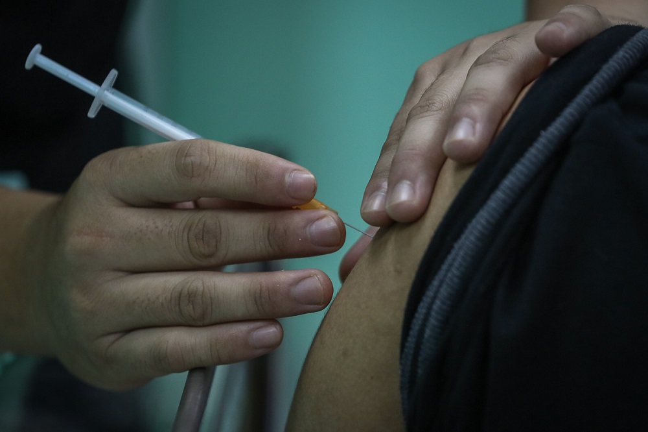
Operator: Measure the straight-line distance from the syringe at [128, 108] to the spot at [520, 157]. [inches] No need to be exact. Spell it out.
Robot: Six inches
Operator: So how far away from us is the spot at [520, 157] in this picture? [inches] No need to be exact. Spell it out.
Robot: Seven inches
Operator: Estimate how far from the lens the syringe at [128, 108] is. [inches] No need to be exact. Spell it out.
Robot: Ten inches
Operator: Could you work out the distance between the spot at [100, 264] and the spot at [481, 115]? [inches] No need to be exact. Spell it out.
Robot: Five inches
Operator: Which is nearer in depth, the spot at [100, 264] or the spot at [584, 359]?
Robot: The spot at [584, 359]
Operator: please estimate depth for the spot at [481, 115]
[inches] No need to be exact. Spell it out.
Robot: Eight inches
